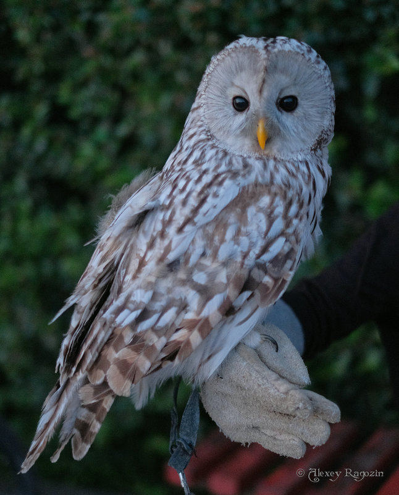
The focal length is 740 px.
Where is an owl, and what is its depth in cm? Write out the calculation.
Pixel: (197, 238)
Opposite edges: (25, 469), (315, 52)
Size in pixels = sqrt((315 - 25)^2 + (469 - 52)^2) = 508 px
True size ≈ 52.0 cm
Distance from the camera = focal length * true size / size in pixels = 740 * 52.0 / 508 = 75.7 cm
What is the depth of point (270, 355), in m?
0.77
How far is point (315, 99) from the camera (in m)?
0.76
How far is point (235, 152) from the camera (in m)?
0.78
